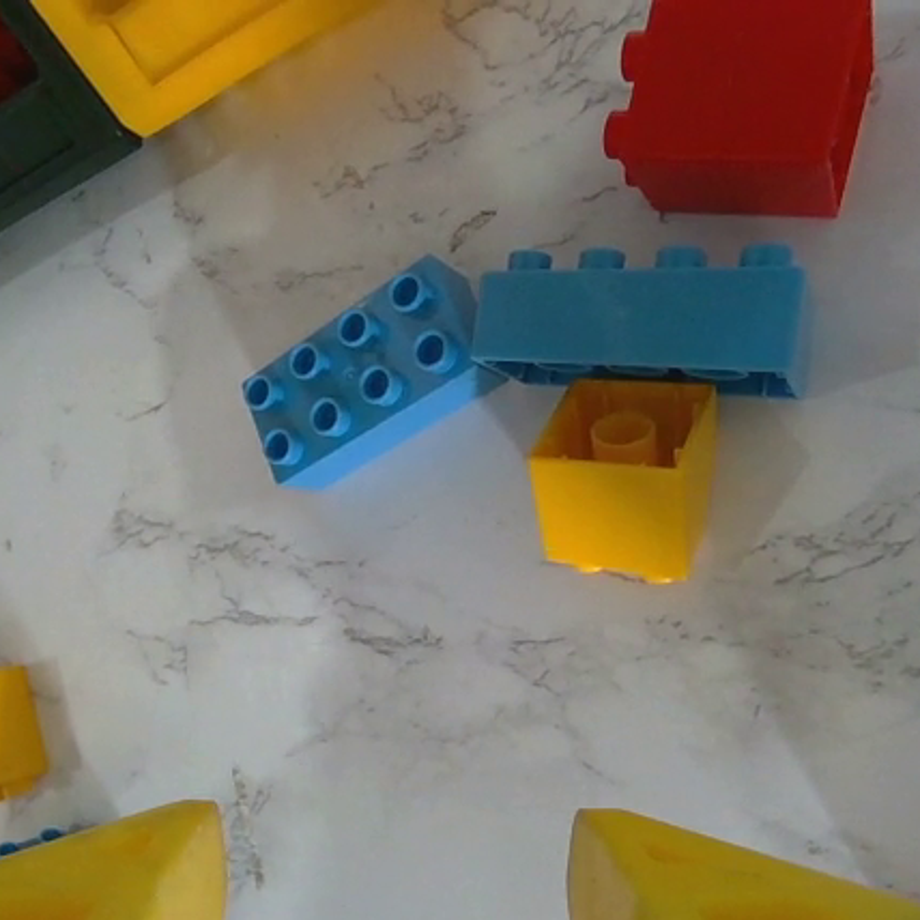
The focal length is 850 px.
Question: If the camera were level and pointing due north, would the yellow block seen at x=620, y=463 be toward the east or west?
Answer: east

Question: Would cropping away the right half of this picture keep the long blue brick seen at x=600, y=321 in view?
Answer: no

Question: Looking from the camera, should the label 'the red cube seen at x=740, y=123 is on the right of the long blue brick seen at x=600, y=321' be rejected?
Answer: no

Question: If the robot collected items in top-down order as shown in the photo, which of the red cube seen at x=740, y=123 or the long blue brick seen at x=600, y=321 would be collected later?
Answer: the long blue brick

